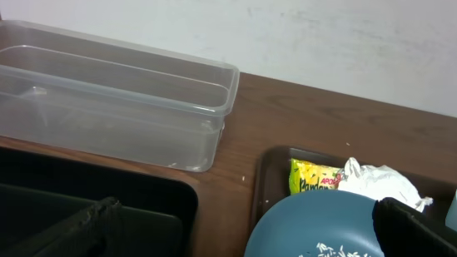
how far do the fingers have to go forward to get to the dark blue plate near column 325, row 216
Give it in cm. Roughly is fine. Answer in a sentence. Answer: To be level with the dark blue plate, the gripper must still advance 14 centimeters.
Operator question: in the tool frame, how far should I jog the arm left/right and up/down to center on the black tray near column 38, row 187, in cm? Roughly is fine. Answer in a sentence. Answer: The alignment correction needed for the black tray near column 38, row 187 in the tool frame is 21 centimeters left and 11 centimeters down.
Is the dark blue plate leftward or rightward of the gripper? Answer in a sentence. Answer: In this image, the dark blue plate sits on the gripper's right.
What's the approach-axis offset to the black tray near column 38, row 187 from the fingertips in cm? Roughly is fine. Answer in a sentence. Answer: Along the tool axis, the black tray near column 38, row 187 sits beyond the tool tip by 14 centimeters.
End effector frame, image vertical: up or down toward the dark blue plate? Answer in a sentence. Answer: In the wrist camera frame, the gripper points at the dark blue plate by going down.
